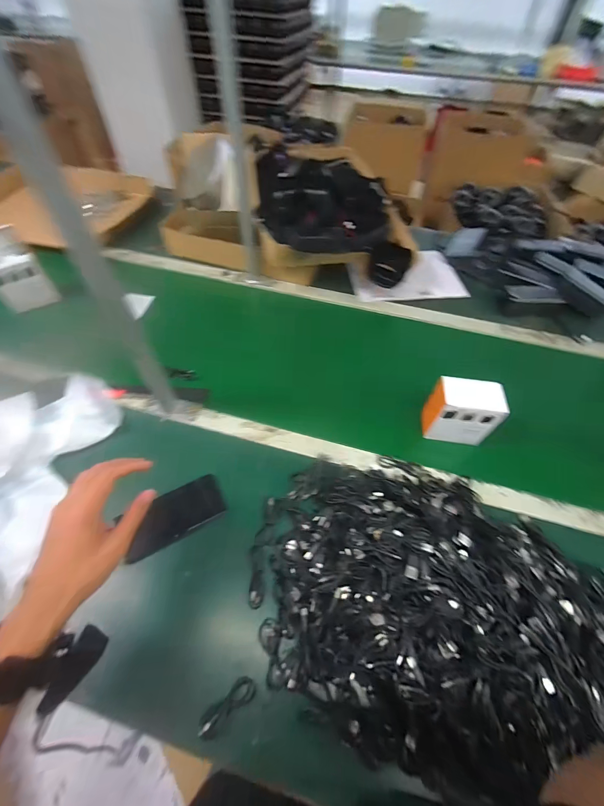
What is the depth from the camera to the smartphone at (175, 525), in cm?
49.6
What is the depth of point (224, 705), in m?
0.38
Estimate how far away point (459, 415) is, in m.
0.55
